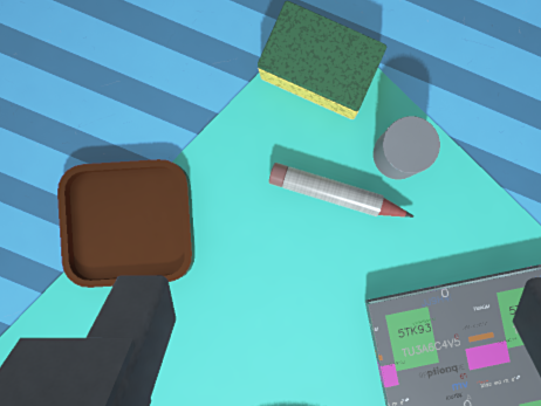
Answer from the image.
Q1. What distance is the sponge at pixel (x=320, y=60) from the camera at? Reply in plain English.
A1. Relative to the camera, the sponge at pixel (x=320, y=60) sits at a depth of 0.353 m.

Q2. i need the depth for the tray at pixel (x=125, y=221)
Reply in plain English.
A2. From the look of it, the tray at pixel (x=125, y=221) is 0.387 m from the camera.

Q3. depth from camera for the marker at pixel (x=334, y=192)
Reply in plain English.
A3. In this image, the depth of the marker at pixel (x=334, y=192) is roughly 0.362 m.

Q4. If you measured straight from the marker at pixel (x=334, y=192) to the cylinder at pixel (x=406, y=148) with a ruler, what would you get? Reply in plain English.
A4. The distance separating the marker at pixel (x=334, y=192) and the cylinder at pixel (x=406, y=148) is roughly 0.066 m.

